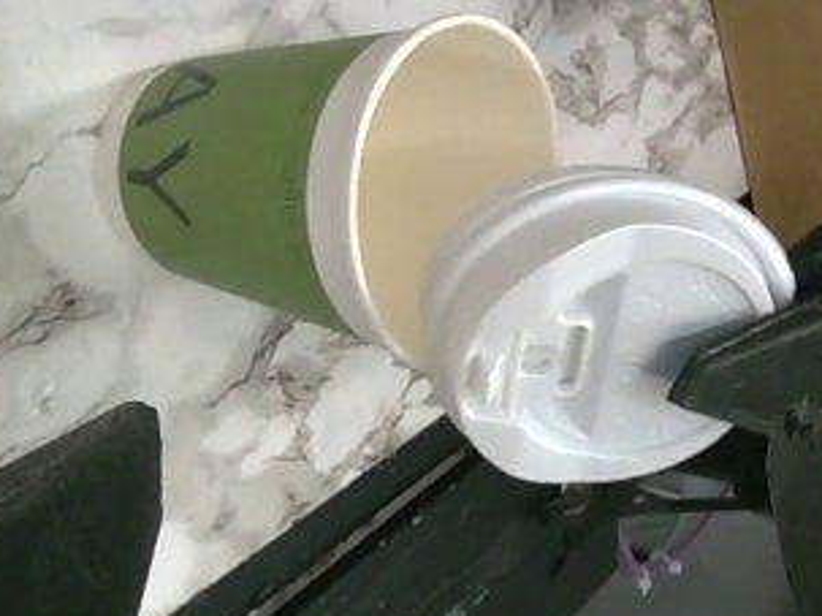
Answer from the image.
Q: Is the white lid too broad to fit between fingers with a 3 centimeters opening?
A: Yes
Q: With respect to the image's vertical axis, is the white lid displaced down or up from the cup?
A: Down
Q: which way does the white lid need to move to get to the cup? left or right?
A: Left
